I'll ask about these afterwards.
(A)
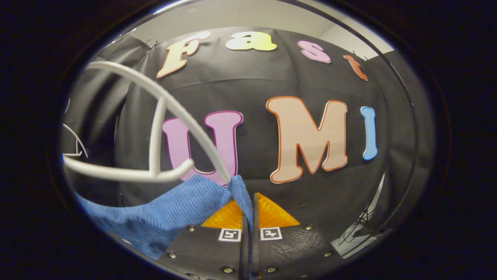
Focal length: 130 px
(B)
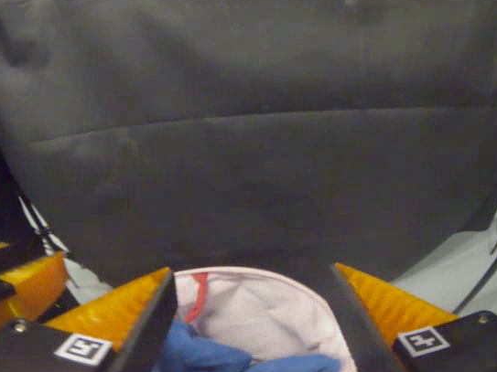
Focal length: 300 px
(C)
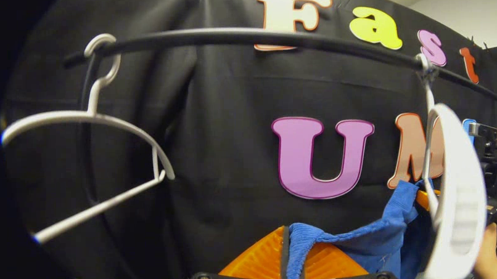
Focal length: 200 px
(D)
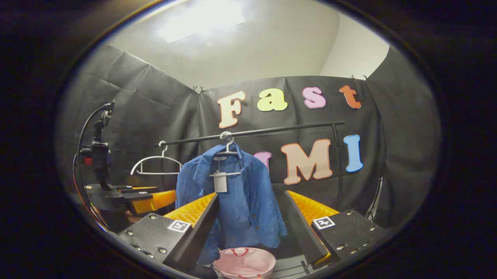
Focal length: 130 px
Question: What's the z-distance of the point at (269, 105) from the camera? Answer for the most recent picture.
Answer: around 93.5 centimeters

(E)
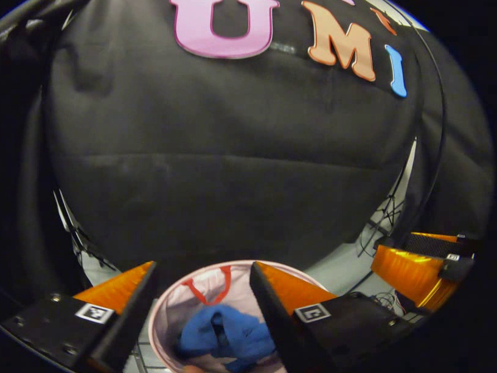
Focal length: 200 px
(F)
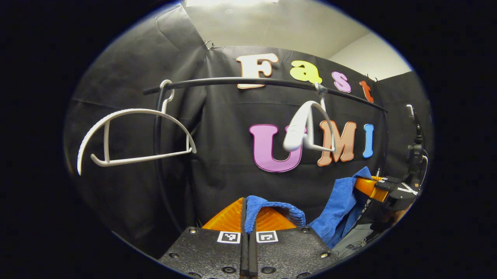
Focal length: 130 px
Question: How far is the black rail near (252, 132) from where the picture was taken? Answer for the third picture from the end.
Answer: around 49.5 centimeters

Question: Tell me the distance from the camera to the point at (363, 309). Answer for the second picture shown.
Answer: around 10.2 centimeters

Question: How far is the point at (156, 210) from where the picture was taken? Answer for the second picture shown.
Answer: around 58.8 centimeters

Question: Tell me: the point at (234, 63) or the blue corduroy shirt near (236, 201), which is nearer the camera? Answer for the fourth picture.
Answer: the blue corduroy shirt near (236, 201)

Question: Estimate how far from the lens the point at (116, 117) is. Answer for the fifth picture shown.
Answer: around 35.7 centimeters

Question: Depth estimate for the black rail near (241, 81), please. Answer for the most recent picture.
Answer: around 22.1 centimeters

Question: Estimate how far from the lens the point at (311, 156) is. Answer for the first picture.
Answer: around 37.1 centimeters

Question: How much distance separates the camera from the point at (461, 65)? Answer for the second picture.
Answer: around 44.1 centimeters

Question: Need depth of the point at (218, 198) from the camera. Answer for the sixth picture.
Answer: around 61.7 centimeters

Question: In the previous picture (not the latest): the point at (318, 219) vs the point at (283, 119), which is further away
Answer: the point at (318, 219)

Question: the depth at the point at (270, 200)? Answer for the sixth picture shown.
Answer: around 64.1 centimeters

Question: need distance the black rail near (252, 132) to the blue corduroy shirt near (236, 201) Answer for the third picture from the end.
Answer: around 32.9 centimeters

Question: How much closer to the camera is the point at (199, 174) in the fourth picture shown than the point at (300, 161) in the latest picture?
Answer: 26.6 centimeters

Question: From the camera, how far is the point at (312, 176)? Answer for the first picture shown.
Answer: around 37.2 centimeters

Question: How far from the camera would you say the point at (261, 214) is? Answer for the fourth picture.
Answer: around 46.3 centimeters

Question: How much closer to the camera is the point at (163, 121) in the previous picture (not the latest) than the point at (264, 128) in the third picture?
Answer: 15.6 centimeters

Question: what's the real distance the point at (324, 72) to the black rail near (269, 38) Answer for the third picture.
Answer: around 45.7 centimeters

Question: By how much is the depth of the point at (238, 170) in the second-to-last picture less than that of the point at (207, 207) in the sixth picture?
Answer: 7.8 centimeters

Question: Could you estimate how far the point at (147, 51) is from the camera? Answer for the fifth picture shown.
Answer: around 31.3 centimeters

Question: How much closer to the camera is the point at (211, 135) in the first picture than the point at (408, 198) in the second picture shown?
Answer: 23.1 centimeters

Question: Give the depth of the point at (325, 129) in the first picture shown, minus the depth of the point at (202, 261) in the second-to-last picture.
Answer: -26.6 centimeters

